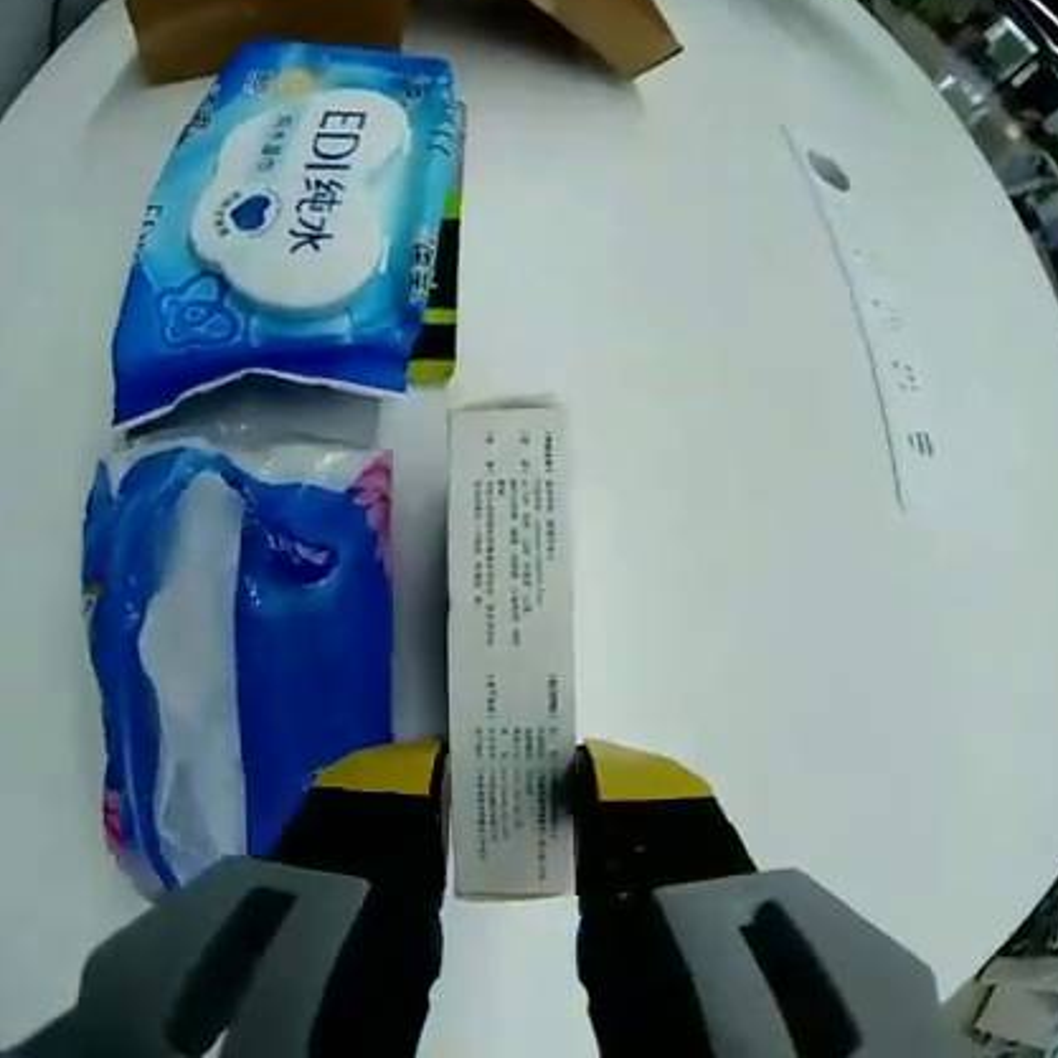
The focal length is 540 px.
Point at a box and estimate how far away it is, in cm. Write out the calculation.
Position in the image: (511, 468)
Opposite edges: (449, 652), (570, 651)
Span in pixels = sqrt((570 - 449)^2 + (652 - 651)^2) = 121 px
Actual span: about 2.7 cm
Distance = focal length * actual span / span in pixels = 540 * 2.7 / 121 = 12.0 cm
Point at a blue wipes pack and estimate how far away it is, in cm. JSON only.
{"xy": [285, 252], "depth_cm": 15.1}
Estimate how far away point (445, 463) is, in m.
0.18
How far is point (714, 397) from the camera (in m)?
0.21
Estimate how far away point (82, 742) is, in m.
0.13
